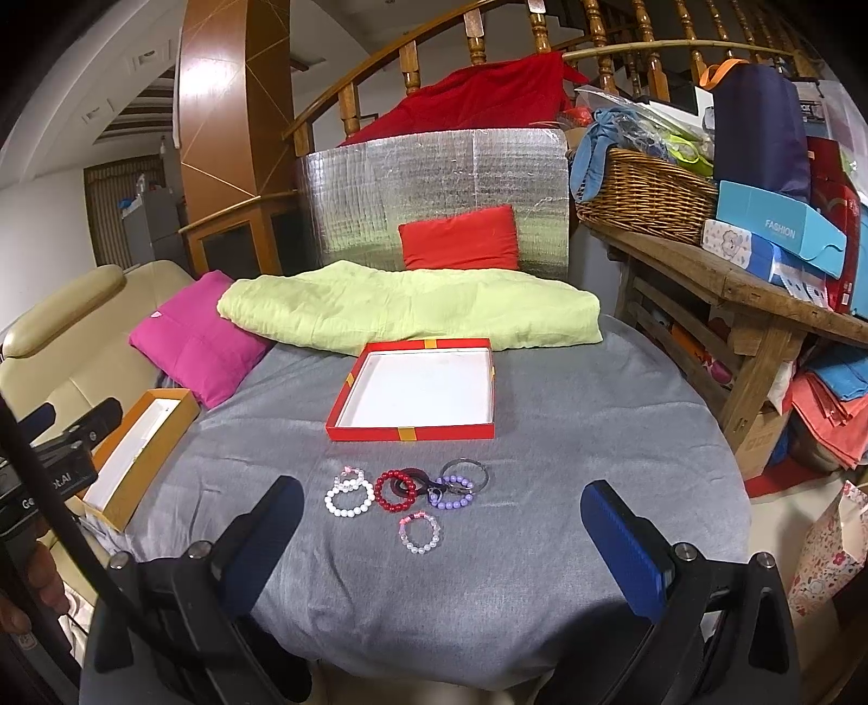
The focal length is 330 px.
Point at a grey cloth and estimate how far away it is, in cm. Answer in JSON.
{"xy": [483, 610], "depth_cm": 28.3}
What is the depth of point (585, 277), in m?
1.18
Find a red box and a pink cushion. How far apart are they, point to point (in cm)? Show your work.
Red box: at (447, 378), depth ≈ 62.2 cm
Pink cushion: at (200, 348), depth ≈ 64.7 cm
Gap in the image plane ≈ 59.4 cm
Depth gap = 64.7 − 62.2 = 2.5 cm
Straight-line distance = √(gap in the image plane² + depth gap²) = √(59.4² + 2.5²) = 59.5 cm
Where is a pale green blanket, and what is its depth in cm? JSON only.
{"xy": [339, 307], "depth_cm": 74.6}
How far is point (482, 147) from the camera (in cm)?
93.8
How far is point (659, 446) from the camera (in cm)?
42.8
